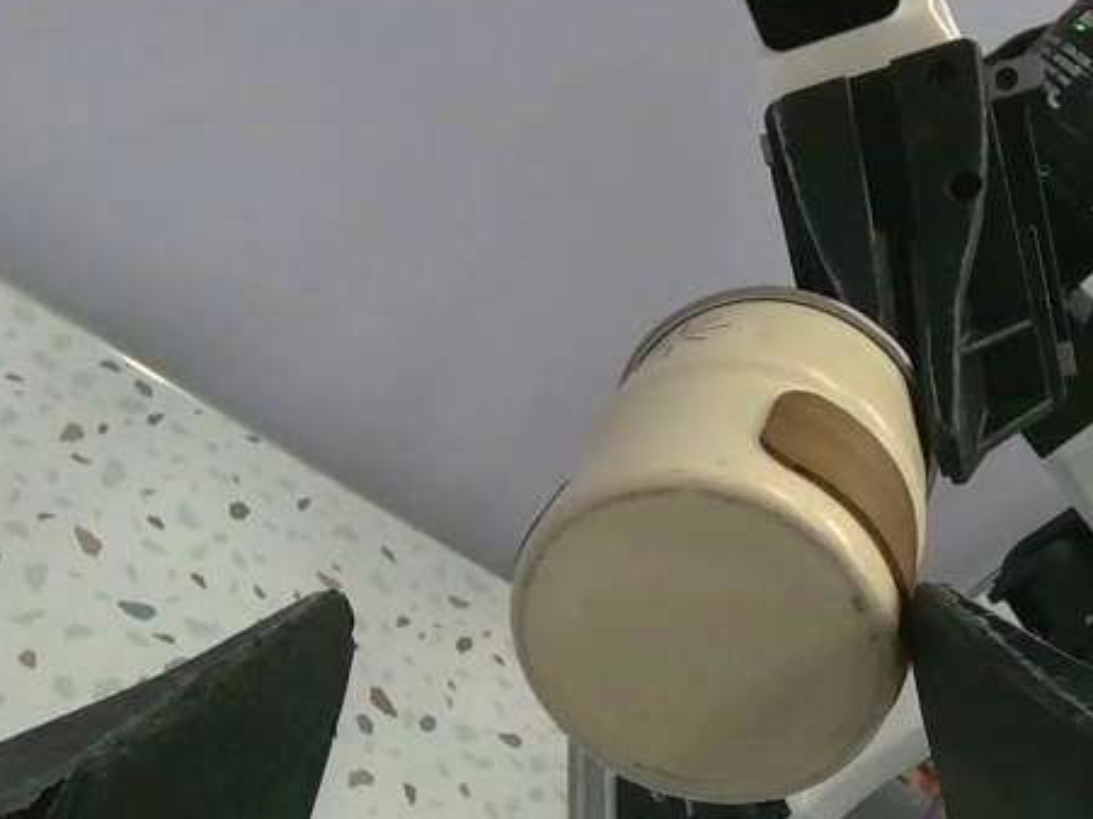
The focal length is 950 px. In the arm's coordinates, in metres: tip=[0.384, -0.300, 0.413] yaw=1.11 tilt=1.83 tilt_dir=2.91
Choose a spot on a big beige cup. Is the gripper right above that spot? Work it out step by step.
Big beige cup: pixel (713, 577)
Spot straight below the gripper: (632, 597)
Gap right in the image ≈ 0.005 m
Gap up in the image ≈ -0.005 m (measured in the arm's xy plane; from this camera angle, the point appears above the landing spot)
Image right, in the arm's axes = (cos(yaw), sin(yaw)) = (cos(1.11), sin(1.11)) = (0.445, 0.896)
Image up, in the arm's axes = (-sin(yaw), cos(yaw)) = (-0.896, 0.445)
Move = gap right × image right + gap up × image up = 0.005 × (0.445, 0.896) + (-0.005) × (-0.896, 0.445) = (0.007, 0.002) m
Goal = tip + move = (0.384, -0.300) + (0.007, 0.002) = (0.391, -0.298) m
Distance to move = √(0.007² + 0.002²) = 0.007 m
Lined up (within 0.02 m)? 0.007 < 0.02, so yes
